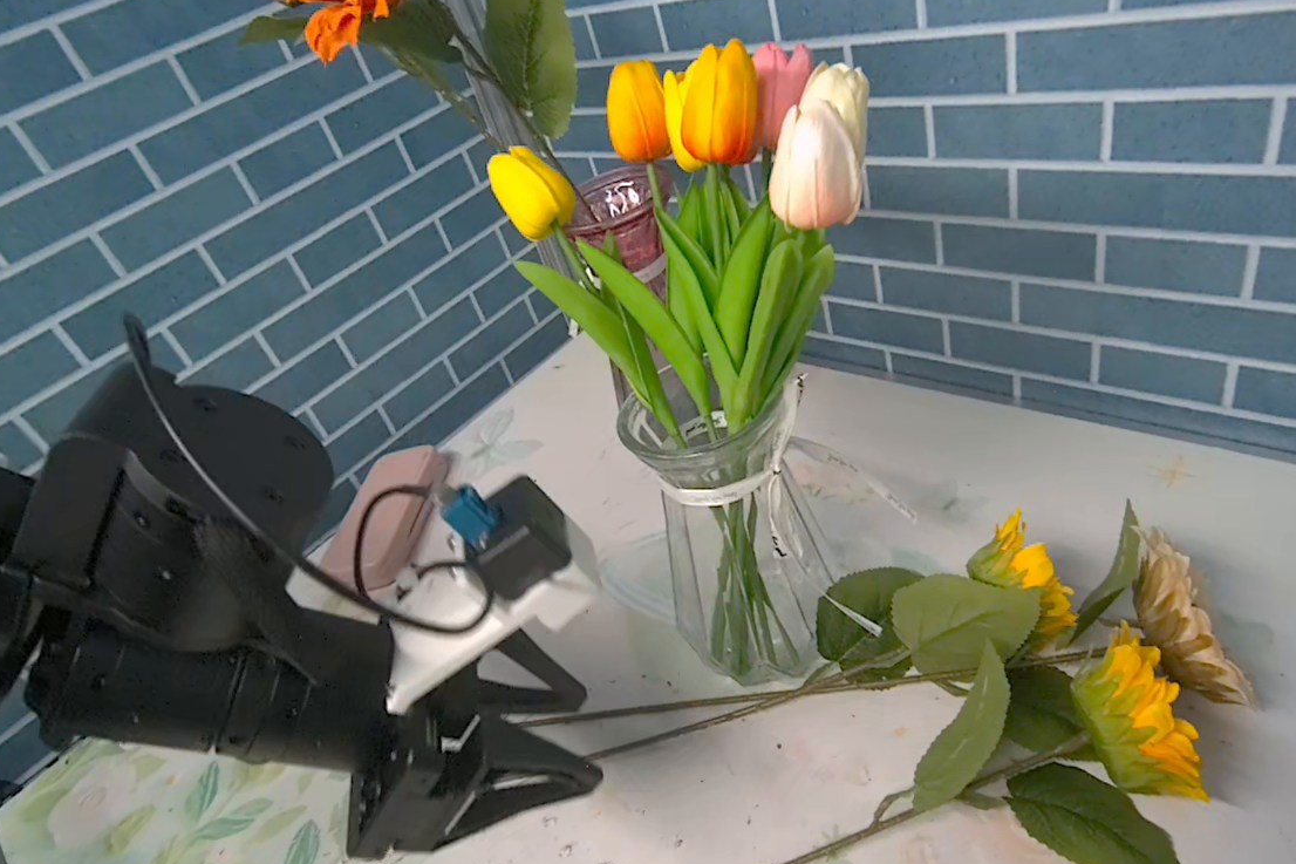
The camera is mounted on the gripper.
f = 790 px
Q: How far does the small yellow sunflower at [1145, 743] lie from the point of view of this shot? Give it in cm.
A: That's 37.1 cm.
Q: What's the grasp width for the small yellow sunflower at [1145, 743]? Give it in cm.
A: Just about 3.7 cm.
